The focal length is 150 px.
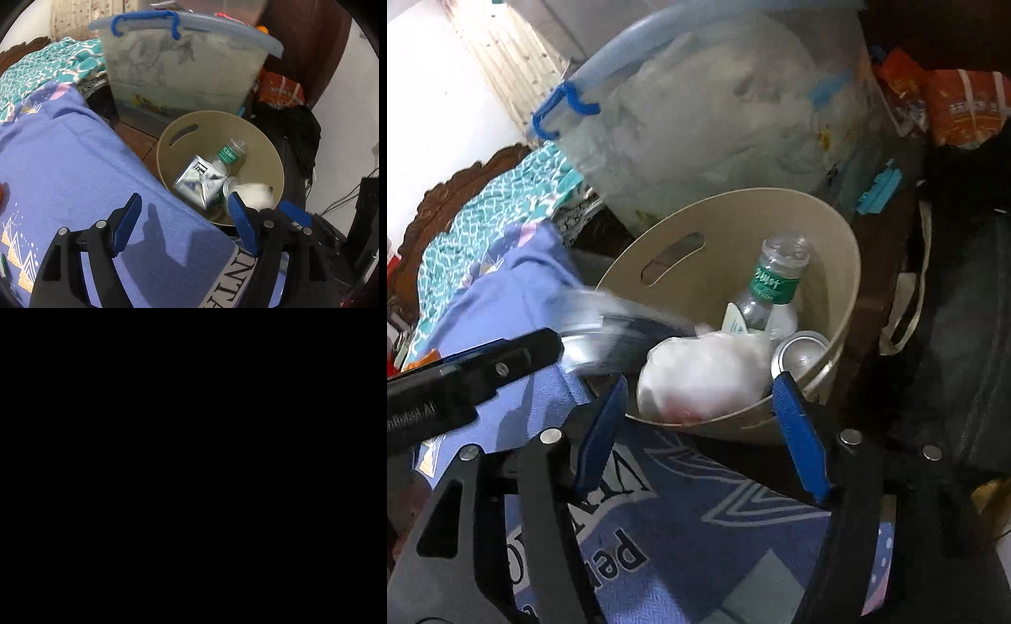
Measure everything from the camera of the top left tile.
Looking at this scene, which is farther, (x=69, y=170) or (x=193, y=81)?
(x=193, y=81)

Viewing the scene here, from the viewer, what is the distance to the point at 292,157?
0.491 metres

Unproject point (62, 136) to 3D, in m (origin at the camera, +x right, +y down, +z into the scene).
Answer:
(-0.201, -0.037, 0.169)

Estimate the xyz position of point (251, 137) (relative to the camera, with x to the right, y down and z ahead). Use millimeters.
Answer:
(134, -44, 274)

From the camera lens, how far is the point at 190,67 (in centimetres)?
23.3

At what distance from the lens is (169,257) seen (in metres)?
0.112

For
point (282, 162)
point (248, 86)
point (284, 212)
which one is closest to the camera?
point (284, 212)

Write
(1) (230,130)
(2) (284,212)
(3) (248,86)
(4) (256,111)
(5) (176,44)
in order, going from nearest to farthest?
(2) (284,212) < (5) (176,44) < (3) (248,86) < (1) (230,130) < (4) (256,111)

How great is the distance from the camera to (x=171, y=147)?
260mm

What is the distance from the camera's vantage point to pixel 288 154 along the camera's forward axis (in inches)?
19.41

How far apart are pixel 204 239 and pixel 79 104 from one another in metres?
0.312

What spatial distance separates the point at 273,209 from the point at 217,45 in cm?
26.9

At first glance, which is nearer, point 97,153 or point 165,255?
point 165,255

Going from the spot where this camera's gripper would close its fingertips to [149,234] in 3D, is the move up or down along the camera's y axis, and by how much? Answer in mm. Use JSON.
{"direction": "down", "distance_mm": 37}

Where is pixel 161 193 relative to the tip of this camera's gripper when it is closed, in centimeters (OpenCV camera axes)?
(-2.6, 0.2, 1.6)

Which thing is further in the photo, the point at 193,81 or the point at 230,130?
the point at 230,130

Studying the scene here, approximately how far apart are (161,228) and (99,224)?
71 mm

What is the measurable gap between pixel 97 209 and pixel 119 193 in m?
0.032

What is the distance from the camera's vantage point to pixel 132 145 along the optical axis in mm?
468

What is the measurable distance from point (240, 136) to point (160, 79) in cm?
21.0

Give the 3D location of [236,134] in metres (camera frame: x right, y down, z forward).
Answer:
(0.105, -0.050, 0.288)

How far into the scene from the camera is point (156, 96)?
0.323 metres

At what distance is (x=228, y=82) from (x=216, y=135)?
11.4 centimetres

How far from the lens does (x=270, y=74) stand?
690mm

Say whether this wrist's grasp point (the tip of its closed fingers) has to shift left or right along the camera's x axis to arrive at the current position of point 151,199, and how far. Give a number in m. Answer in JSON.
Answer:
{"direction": "left", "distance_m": 0.035}

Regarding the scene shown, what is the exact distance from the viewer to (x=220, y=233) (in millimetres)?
133

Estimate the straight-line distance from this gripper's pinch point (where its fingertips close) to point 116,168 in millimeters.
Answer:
86
